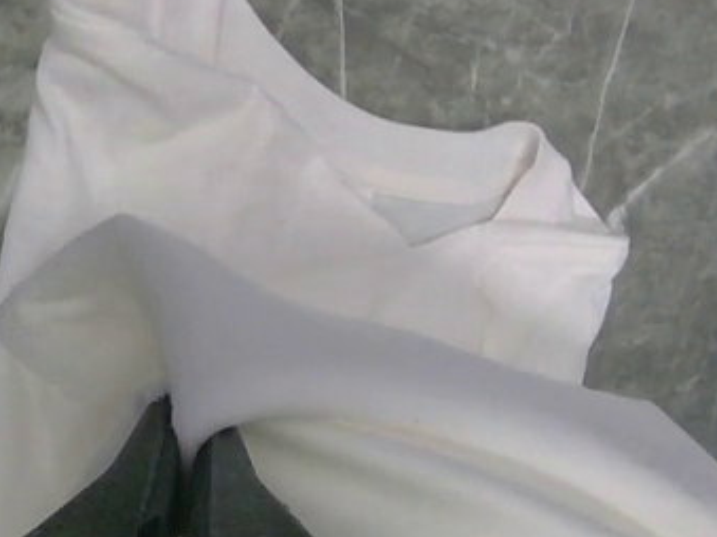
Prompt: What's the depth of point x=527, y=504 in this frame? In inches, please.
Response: I'd say 7.8 in.

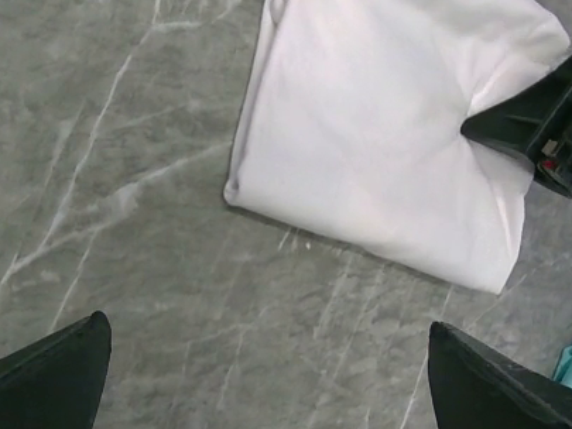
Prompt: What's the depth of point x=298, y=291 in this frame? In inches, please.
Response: I'd say 13.8 in.

